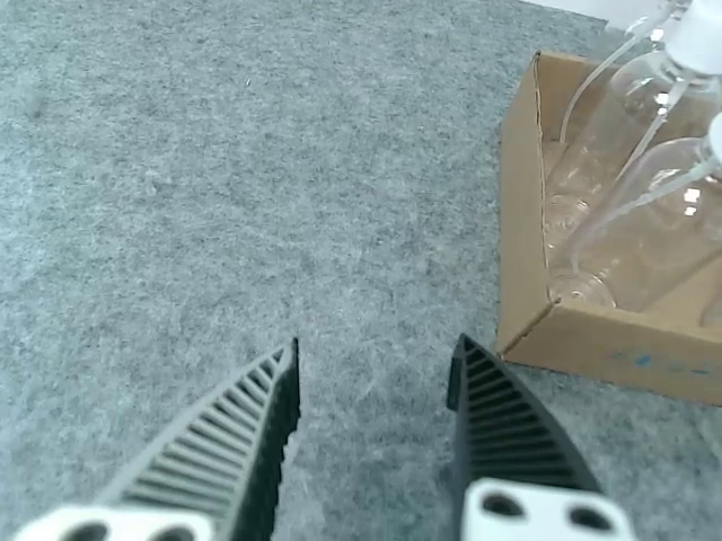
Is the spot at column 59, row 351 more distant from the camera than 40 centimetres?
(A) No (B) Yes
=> (A) No
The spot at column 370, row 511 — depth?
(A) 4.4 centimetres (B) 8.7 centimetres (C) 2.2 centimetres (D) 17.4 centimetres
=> (D) 17.4 centimetres
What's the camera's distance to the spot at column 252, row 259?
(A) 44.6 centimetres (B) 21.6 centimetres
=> (B) 21.6 centimetres
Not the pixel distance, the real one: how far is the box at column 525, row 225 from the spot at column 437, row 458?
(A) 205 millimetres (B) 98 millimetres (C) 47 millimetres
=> (B) 98 millimetres
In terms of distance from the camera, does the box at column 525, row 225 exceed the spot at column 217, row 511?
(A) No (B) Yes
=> (B) Yes
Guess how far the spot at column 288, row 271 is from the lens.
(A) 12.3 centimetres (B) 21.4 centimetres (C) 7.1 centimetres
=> (B) 21.4 centimetres
